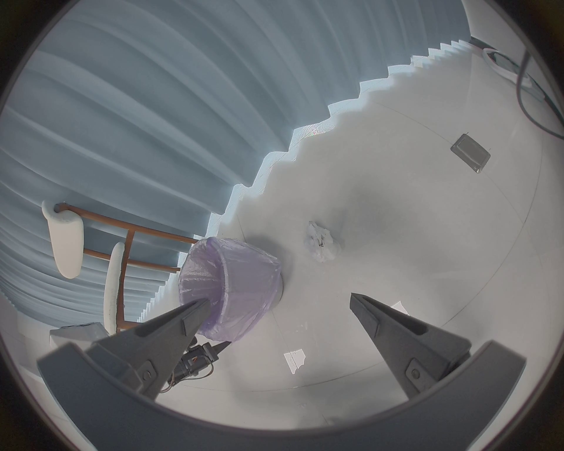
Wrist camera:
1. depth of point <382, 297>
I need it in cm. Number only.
31.4
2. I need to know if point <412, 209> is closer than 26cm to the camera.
No
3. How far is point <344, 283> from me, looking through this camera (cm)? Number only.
37.7
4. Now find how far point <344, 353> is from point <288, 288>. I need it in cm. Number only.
24.9
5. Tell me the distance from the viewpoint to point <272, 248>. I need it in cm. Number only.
54.5
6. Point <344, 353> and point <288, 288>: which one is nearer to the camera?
point <344, 353>
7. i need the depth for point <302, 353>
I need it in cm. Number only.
36.9
